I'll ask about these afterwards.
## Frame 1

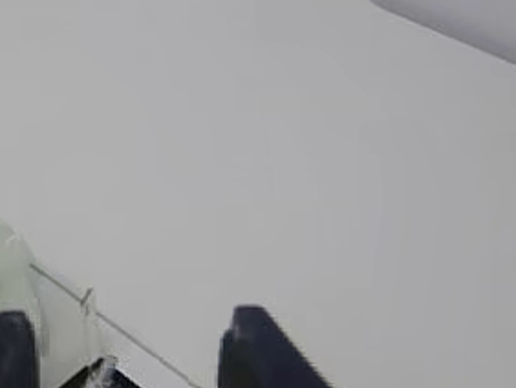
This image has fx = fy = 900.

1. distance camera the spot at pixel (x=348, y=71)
Around 0.922 meters.
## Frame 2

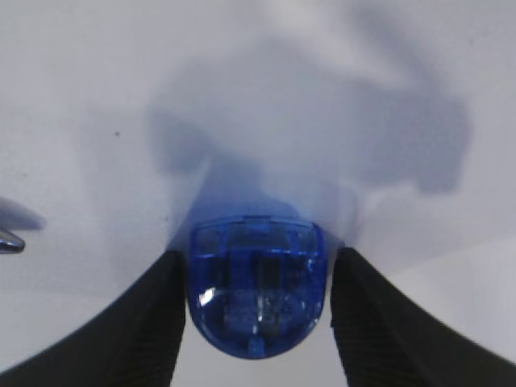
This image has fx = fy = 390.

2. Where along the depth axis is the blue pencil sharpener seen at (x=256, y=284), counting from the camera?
Around 0.101 meters.
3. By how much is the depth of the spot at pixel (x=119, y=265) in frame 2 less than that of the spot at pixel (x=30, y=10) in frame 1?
0.788 meters.
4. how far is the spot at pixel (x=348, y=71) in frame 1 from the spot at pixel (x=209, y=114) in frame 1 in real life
Around 0.177 meters.
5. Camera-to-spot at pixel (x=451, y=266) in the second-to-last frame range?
Around 0.718 meters.
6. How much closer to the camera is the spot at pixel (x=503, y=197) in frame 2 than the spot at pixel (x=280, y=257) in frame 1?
0.574 meters.
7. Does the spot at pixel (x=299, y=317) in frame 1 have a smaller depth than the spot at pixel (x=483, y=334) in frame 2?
No.
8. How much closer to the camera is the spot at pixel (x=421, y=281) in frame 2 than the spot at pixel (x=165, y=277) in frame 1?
0.519 meters.
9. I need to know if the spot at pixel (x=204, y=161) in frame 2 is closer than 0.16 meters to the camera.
Yes.
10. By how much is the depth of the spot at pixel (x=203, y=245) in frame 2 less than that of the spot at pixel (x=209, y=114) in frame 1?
0.717 meters.
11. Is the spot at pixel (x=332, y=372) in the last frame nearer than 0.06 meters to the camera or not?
No.
